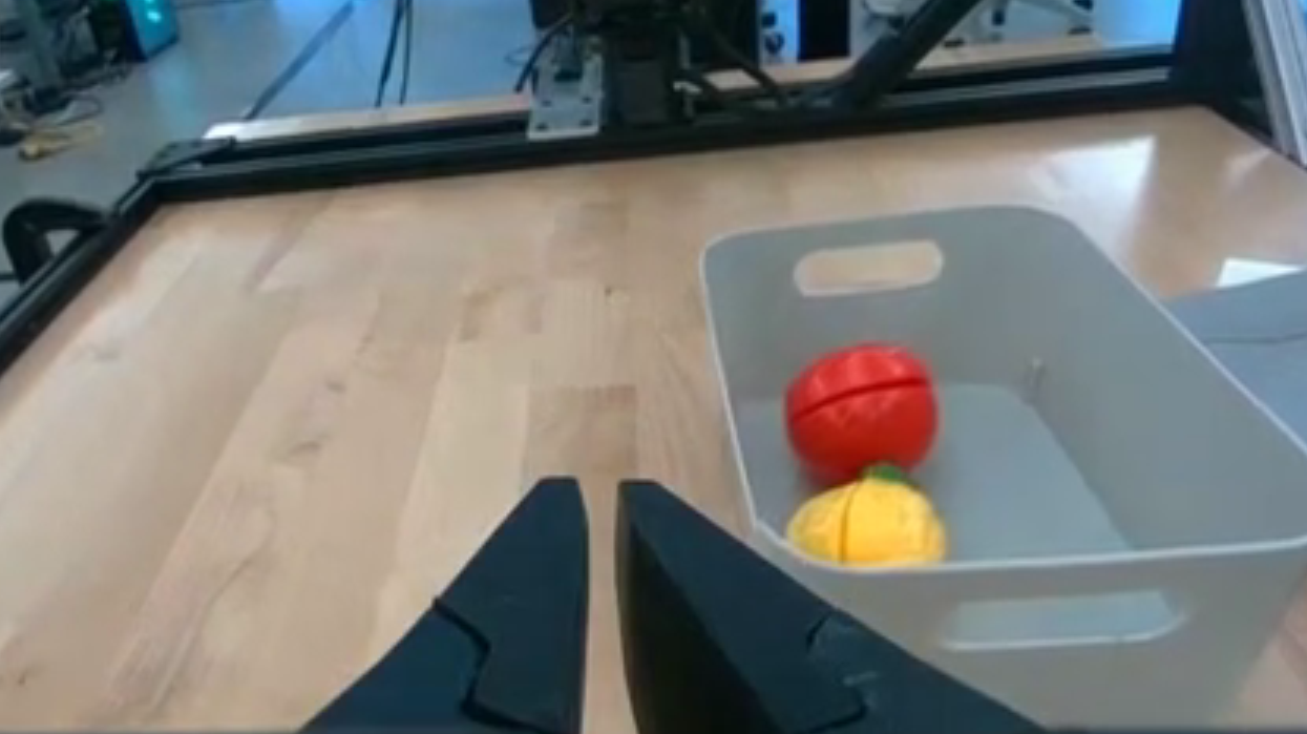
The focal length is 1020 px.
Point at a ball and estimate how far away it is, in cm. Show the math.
Location: (858, 398)
Endpoints: (785, 427), (934, 397)
Size in the image = √((934 - 785)² + (427 - 397)²) = 152 px
Real size ≈ 5.3 cm
Depth = focal length · real size / size in the image = 1020 · 5.3 / 152 = 35.6 cm
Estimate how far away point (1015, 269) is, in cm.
39.5
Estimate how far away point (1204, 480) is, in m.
0.294
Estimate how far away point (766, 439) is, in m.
0.417
